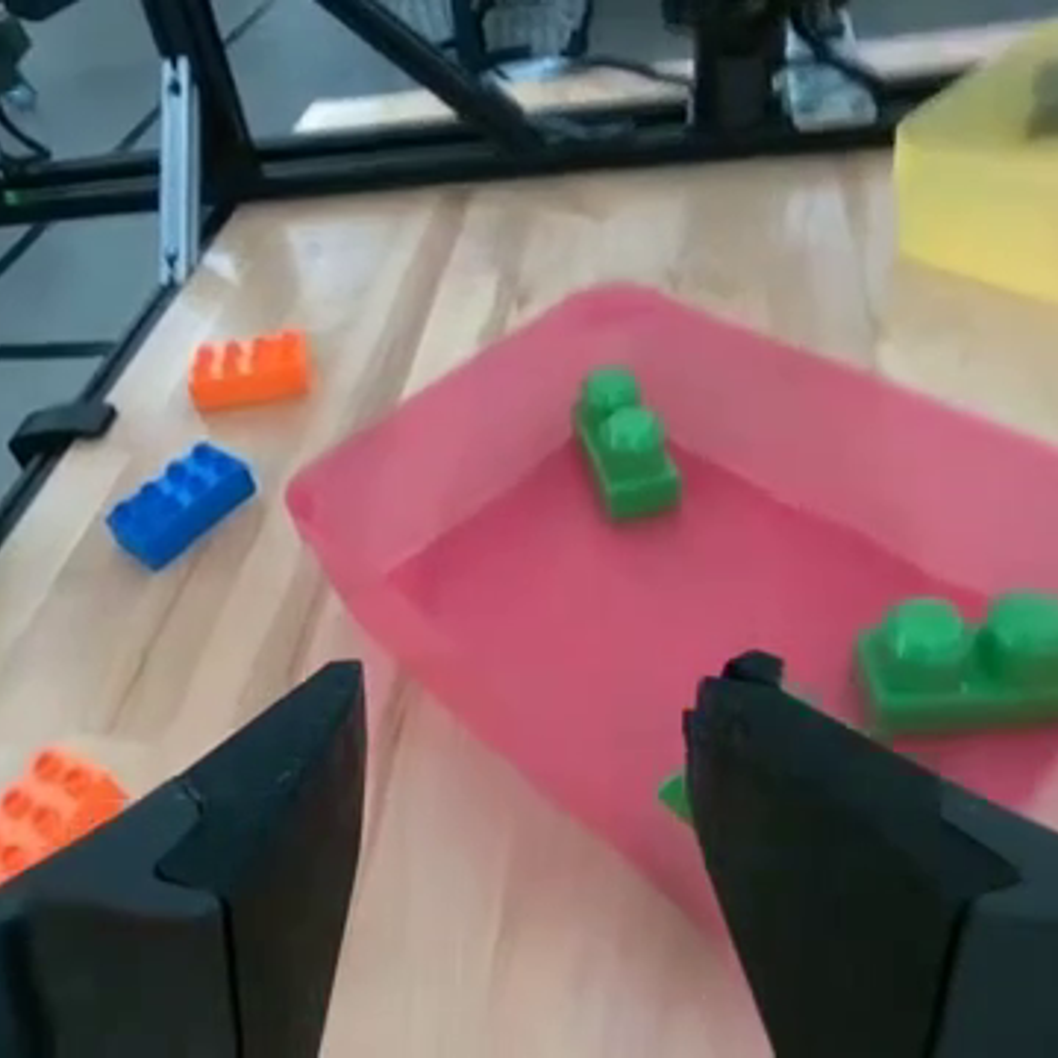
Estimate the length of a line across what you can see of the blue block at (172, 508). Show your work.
Actual size ≈ 6.7 cm
Opposite edges: (123, 549), (235, 459)
Apparent size = √((235 − 123)² + (549 − 459)²) = 144 px
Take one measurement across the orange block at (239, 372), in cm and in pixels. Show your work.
Actual size ≈ 6.6 cm
Opposite edges: (192, 380), (308, 361)
Apparent size = √((308 − 192)² + (380 − 361)²) = 118 px
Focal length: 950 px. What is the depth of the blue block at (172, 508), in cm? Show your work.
Distance from the camera = focal length × actual size ÷ apparent size = 950 × 6.7 ÷ 144 = 44.2 cm
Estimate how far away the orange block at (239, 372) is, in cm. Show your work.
Distance from the camera = focal length × actual size ÷ apparent size = 950 × 6.6 ÷ 118 = 53.1 cm
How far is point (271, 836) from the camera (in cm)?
6.6
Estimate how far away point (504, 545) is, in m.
0.410
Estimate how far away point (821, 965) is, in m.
0.074
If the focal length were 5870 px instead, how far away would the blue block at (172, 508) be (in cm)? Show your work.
Distance from the camera = focal length × actual size ÷ apparent size = 5870 × 6.7 ÷ 144 = 273.1 cm
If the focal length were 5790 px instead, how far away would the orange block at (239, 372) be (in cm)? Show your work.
Distance from the camera = focal length × actual size ÷ apparent size = 5790 × 6.6 ÷ 118 = 323.8 cm
